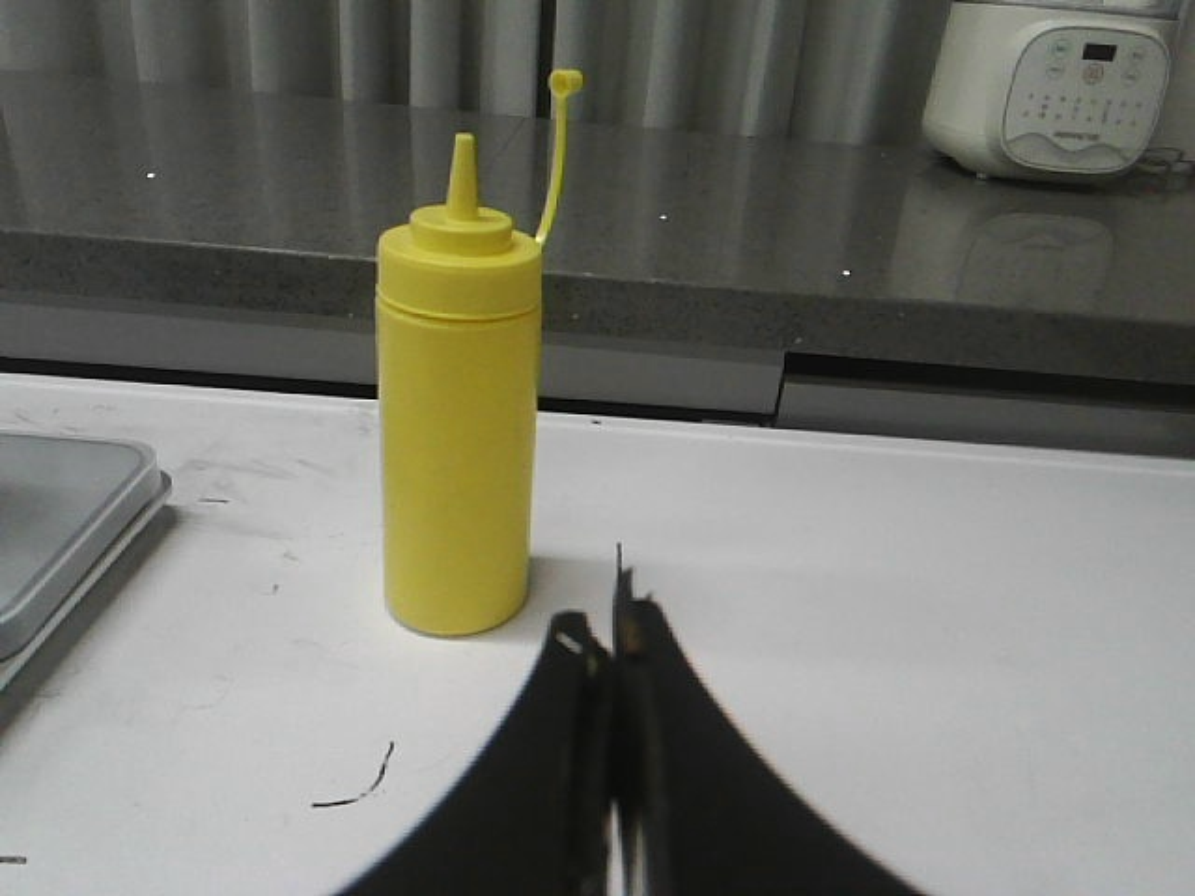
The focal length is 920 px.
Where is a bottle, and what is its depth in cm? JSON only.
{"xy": [458, 450], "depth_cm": 35.0}
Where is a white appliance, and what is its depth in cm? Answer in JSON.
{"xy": [1055, 84], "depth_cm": 87.9}
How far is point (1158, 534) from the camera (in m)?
0.518
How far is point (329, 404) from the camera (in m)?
0.586
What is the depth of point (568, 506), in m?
0.498
